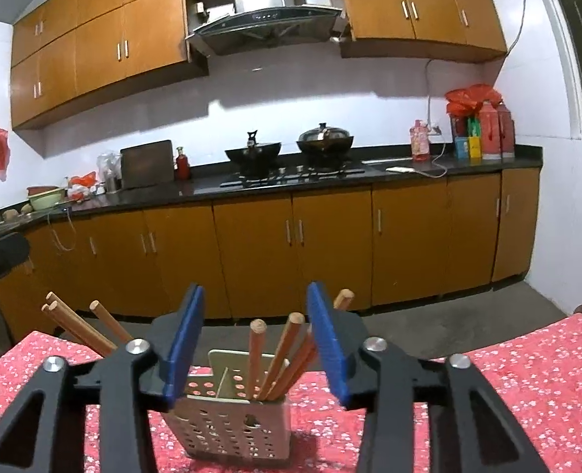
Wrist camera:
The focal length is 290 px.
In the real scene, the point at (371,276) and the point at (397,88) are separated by 120.2 centimetres, point to point.
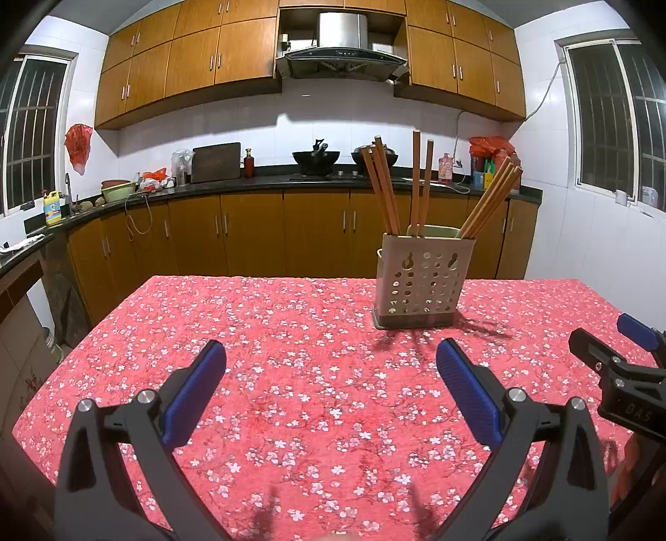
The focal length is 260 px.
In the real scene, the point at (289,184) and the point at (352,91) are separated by 102.3 centimetres, point to point.
